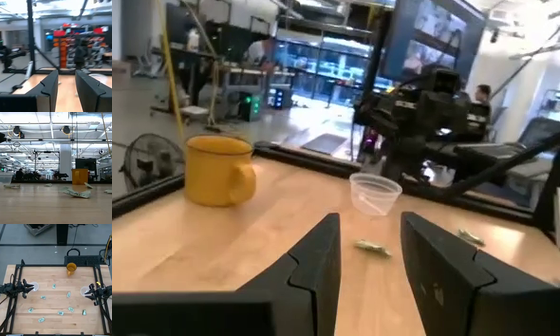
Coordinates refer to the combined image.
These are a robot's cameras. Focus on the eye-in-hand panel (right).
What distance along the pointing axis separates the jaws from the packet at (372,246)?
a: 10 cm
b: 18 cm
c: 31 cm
c
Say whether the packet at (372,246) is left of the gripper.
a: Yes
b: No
b
